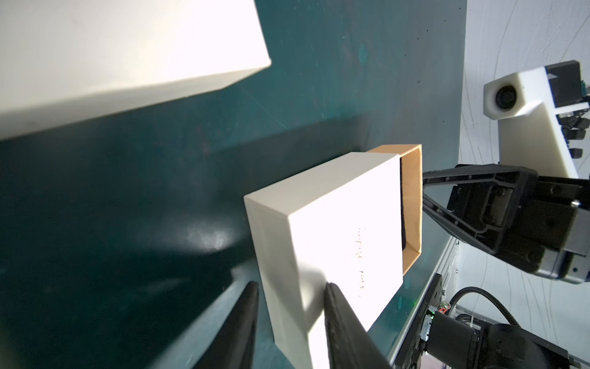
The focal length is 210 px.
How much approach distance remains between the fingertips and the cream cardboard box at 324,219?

0.010 metres

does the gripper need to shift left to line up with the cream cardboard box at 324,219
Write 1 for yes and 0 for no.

0

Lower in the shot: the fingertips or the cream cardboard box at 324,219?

the fingertips

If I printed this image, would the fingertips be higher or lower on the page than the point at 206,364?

higher

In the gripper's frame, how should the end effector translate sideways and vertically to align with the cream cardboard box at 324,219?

right by 0.014 metres, up by 0.033 metres

